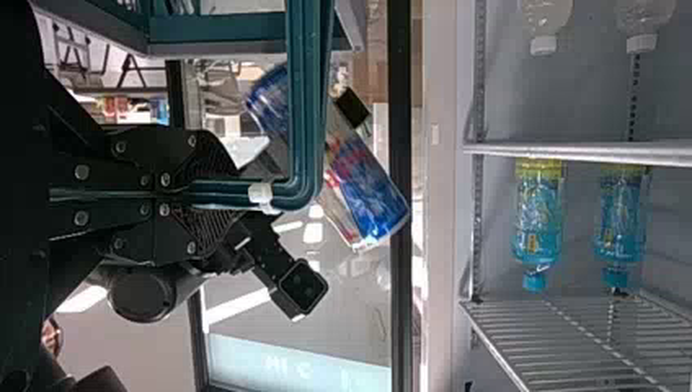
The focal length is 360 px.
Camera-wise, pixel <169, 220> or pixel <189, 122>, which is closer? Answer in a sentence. That would be pixel <169, 220>.
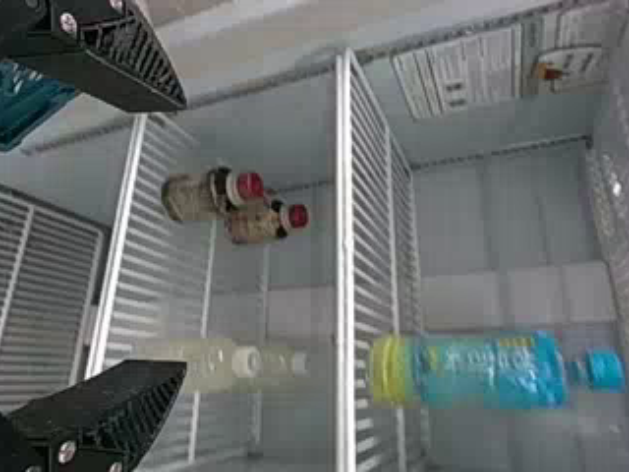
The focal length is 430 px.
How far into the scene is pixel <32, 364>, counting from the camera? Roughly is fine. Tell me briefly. Maybe 0.84 m.
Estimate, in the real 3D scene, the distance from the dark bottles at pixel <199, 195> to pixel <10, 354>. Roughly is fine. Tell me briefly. Around 0.56 m, point to point.
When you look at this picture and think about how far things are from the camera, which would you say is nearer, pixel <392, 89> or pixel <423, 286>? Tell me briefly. Pixel <392, 89>, by the look of it.
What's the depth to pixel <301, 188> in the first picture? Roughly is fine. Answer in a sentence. I'd say 0.15 m.
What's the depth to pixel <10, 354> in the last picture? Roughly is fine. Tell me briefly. Maybe 0.81 m.
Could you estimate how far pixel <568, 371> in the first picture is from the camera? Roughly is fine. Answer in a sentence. I'd say 0.51 m.
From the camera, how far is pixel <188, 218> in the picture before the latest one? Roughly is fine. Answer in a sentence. I'd say 0.16 m.
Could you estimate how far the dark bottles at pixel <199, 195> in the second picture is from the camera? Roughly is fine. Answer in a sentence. The depth is 0.54 m.
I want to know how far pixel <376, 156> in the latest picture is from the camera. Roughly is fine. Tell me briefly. 0.53 m or so.
